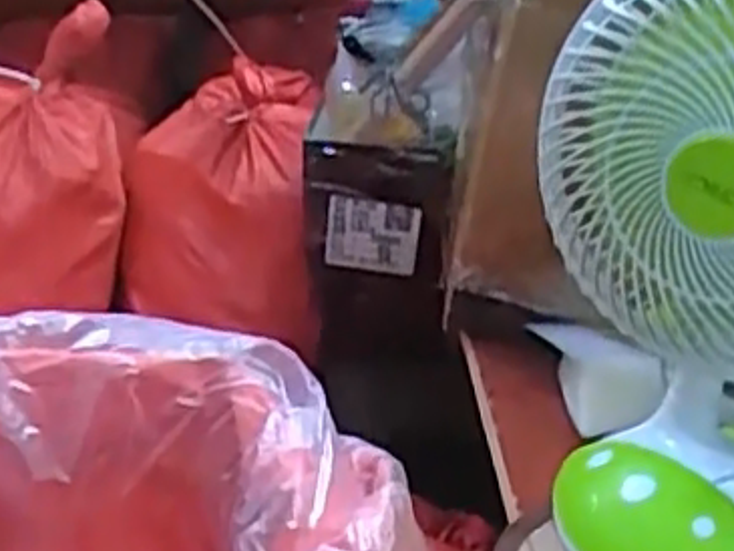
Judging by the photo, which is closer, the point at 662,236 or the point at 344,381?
the point at 662,236

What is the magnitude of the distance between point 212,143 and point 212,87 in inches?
2.29

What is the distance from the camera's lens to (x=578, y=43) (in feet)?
1.88

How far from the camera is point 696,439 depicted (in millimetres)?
687

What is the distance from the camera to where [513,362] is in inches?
33.37

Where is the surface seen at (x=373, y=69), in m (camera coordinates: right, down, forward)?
(0.004, -0.150, 0.866)

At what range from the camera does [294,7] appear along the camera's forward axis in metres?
1.31

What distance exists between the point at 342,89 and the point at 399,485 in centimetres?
41.3

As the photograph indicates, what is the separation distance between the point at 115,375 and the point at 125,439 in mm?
33

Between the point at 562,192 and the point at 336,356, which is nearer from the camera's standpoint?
the point at 562,192

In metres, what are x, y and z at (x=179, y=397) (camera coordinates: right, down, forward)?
(-0.096, 0.063, 0.597)

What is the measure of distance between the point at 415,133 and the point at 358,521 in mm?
412

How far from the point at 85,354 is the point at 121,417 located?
0.127 ft

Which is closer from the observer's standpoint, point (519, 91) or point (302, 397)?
point (302, 397)

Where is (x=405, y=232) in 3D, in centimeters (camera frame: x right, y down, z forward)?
(2.9, -3.3, 90.3)

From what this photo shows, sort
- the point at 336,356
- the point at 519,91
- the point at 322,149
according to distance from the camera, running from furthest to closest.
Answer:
the point at 336,356 → the point at 322,149 → the point at 519,91

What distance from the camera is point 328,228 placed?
0.91 meters

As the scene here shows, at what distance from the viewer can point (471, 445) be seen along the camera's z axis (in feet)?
4.26

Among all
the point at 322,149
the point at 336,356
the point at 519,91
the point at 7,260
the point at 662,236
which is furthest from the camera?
the point at 336,356

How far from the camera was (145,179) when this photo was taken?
100.1 centimetres

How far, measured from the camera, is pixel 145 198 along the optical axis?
1019mm

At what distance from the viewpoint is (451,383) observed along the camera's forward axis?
123.1 centimetres

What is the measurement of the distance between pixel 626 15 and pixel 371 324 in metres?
0.62
